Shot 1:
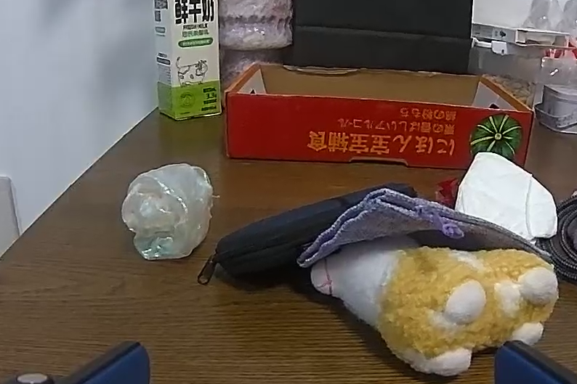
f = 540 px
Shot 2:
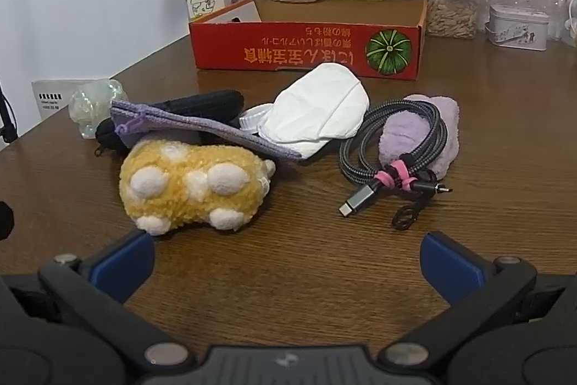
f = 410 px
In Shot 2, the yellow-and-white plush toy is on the left.
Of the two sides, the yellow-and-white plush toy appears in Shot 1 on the right.
